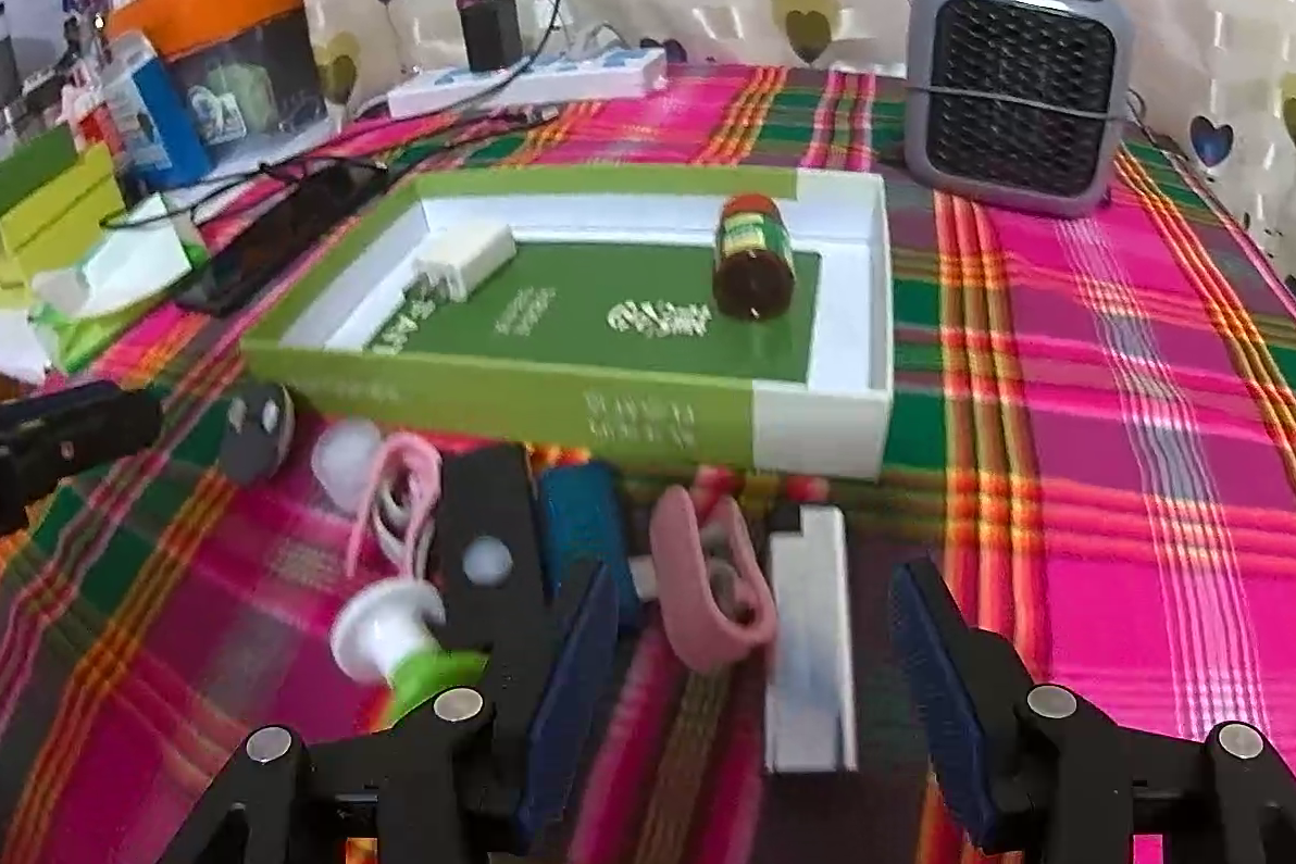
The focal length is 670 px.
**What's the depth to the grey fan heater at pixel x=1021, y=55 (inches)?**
10.8 inches

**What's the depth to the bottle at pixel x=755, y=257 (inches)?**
9.3 inches

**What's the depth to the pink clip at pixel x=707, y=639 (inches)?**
5.7 inches

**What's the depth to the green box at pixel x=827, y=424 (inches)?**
7.2 inches

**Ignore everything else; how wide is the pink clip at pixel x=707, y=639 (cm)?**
2.6 centimetres

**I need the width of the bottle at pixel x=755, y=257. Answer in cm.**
2.8 centimetres

